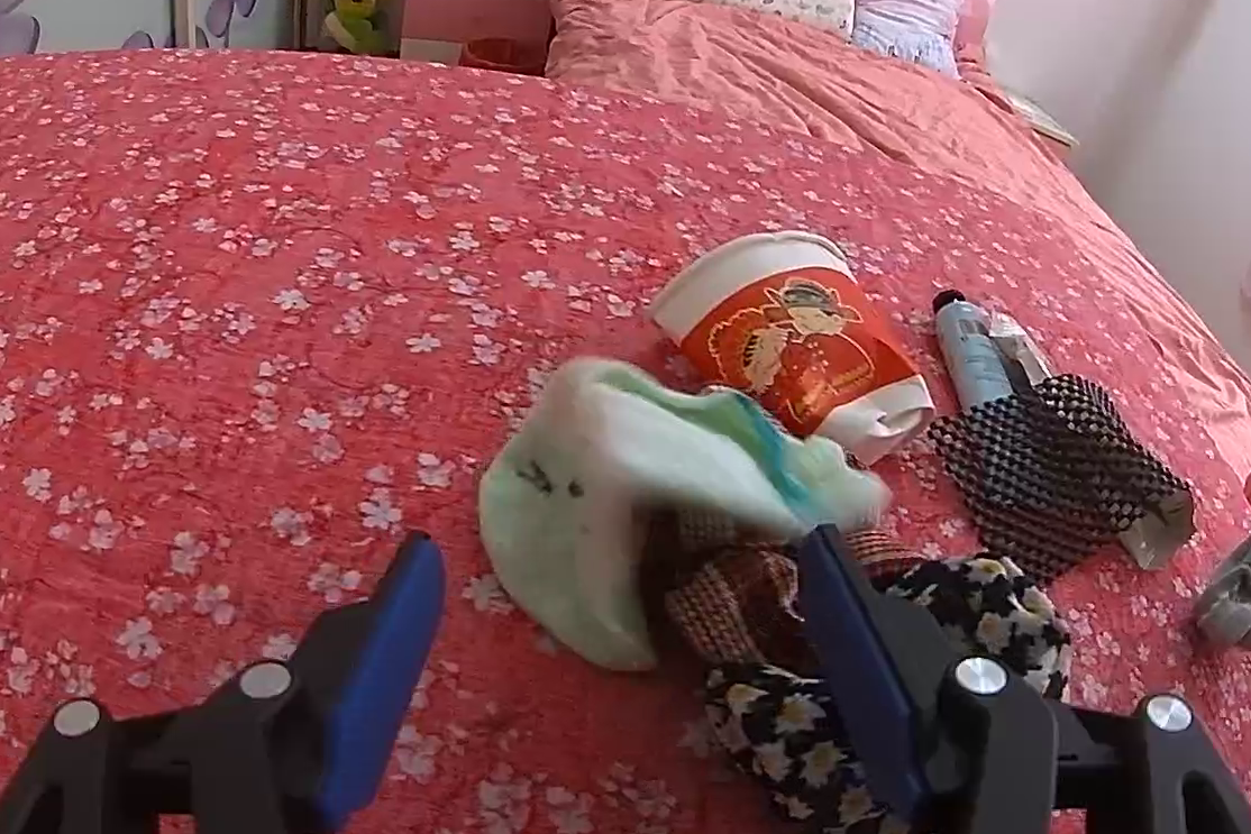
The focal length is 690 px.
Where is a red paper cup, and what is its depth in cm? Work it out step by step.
Location: (787, 353)
Endpoints: (714, 248), (886, 452)
Size in pixels = √((886 − 714)² + (452 − 248)²) = 267 px
True size ≈ 9.1 cm
Distance from the camera = focal length × true size ÷ size in pixels = 690 × 9.1 ÷ 267 = 23.5 cm
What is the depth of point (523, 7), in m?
1.670
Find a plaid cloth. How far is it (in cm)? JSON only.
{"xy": [731, 599], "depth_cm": 15.2}
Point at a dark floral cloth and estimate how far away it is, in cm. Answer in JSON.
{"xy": [810, 723], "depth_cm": 12.4}
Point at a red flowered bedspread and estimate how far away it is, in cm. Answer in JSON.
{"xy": [125, 341], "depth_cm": 19.5}
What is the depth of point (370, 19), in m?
1.805
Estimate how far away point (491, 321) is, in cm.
24.5
